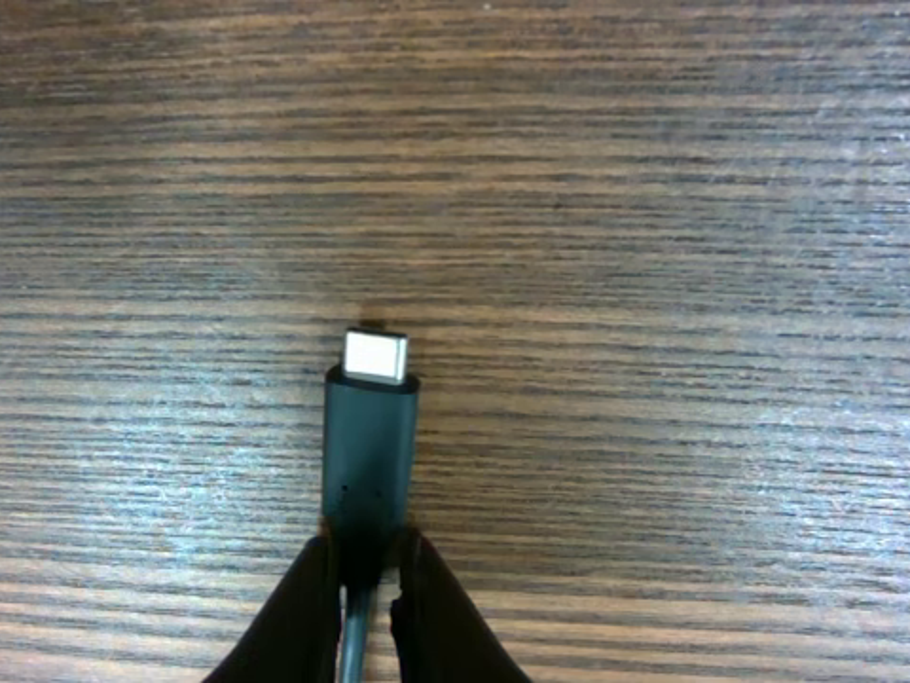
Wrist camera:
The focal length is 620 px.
In the end effector's frame, what displacement reaches the charger? Reply in plain English.

The move is 0.0 cm to the right, 2.1 cm up and 0.1 cm back.

